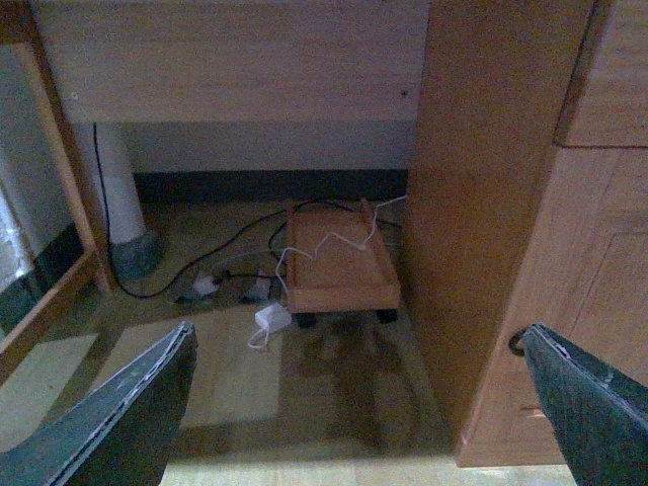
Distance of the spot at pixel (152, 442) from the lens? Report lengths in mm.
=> about 80 mm
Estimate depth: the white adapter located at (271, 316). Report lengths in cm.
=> about 88.3 cm
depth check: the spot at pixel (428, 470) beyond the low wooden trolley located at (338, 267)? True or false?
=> false
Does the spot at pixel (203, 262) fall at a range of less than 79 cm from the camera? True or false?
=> false
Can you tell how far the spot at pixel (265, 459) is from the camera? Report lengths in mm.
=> about 640 mm
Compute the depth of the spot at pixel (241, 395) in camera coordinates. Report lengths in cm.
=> about 74.5 cm
